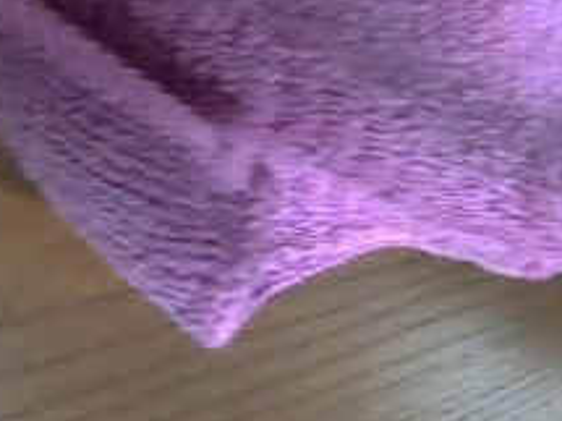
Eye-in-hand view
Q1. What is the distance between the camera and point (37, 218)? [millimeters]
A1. 126 mm.

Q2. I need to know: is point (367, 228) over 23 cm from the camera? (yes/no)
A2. No.

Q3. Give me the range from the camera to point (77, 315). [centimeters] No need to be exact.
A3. 13 cm.

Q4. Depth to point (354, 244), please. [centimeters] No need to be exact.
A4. 16 cm.

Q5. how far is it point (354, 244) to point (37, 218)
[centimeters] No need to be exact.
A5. 6 cm.

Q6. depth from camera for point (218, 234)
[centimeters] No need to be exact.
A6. 13 cm.

